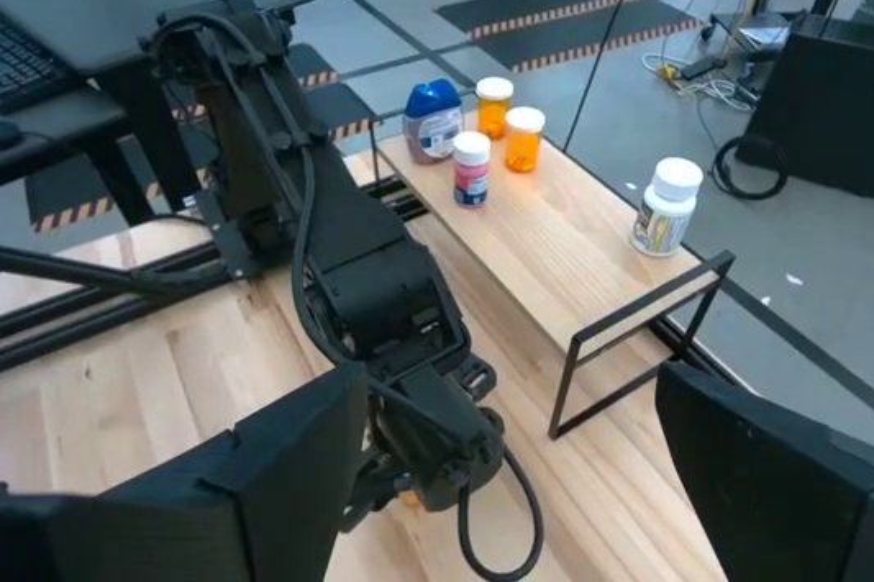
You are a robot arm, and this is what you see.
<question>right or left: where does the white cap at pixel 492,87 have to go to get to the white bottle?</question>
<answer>Right</answer>
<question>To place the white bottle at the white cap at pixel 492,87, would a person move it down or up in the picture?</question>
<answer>Up</answer>
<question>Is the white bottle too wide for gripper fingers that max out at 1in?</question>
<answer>Yes</answer>
